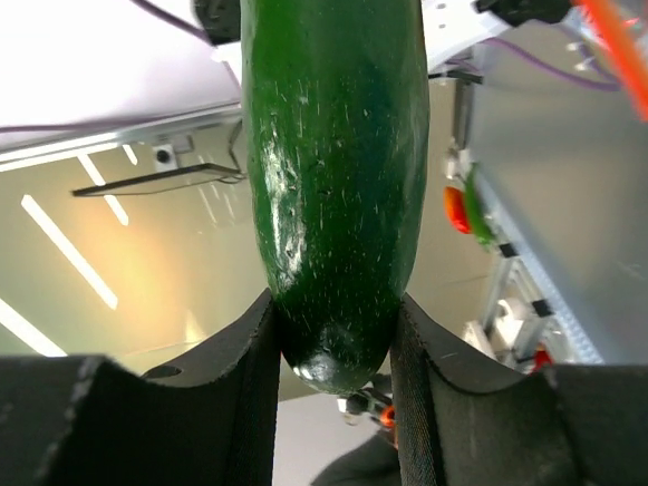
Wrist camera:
I'm trying to figure out if the spot at pixel (x=231, y=463) or the spot at pixel (x=414, y=482) is closer to the camera. Which? the spot at pixel (x=231, y=463)
Checking: how far is the cucumber seen at (x=336, y=156) from my camera right now? 0.099m
farther from camera: the spot at pixel (x=339, y=154) or the spot at pixel (x=133, y=340)? the spot at pixel (x=133, y=340)
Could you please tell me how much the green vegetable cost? I can't tell its price from the photo.
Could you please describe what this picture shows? A robot's dark gripper holds a shiny green cucumber-like vegetable up close, with a reflective surface, purple cables and some red and green items in the background.
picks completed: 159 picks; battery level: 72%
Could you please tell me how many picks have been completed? 159 picks
How much more remote from the camera is the spot at pixel (x=588, y=194) than the spot at pixel (x=272, y=299)? 0.382m
